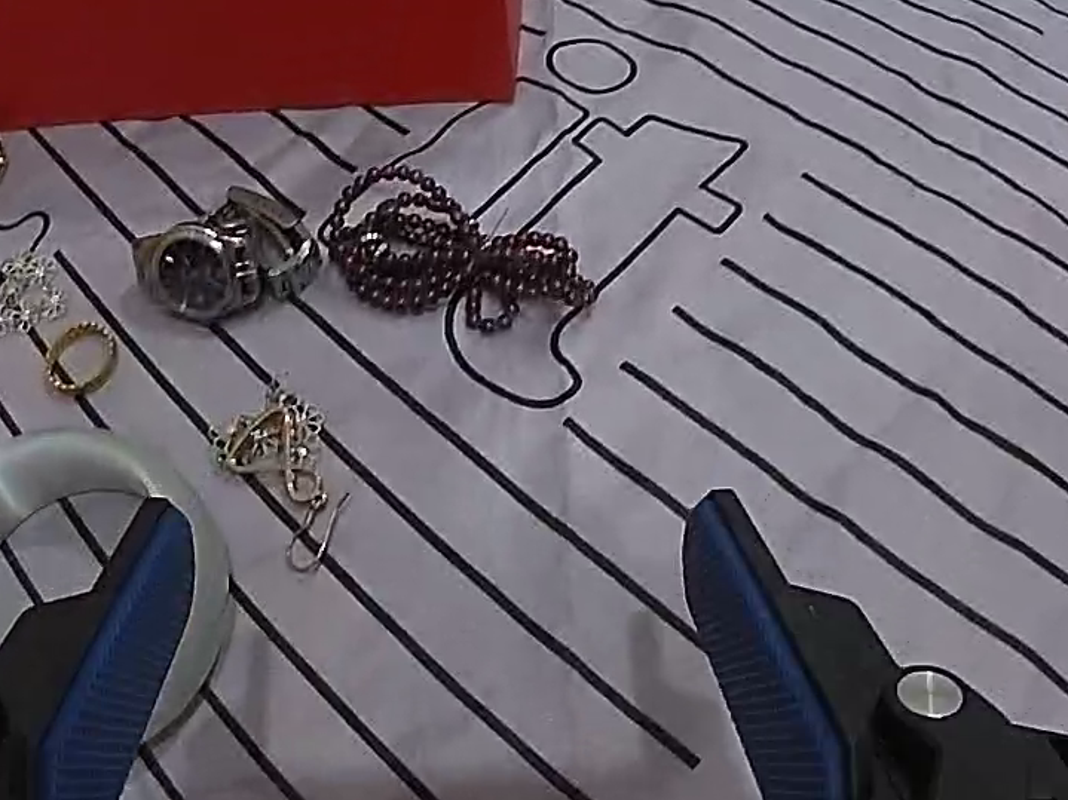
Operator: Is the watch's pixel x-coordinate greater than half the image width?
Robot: No
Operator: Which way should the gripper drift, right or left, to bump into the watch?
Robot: Left
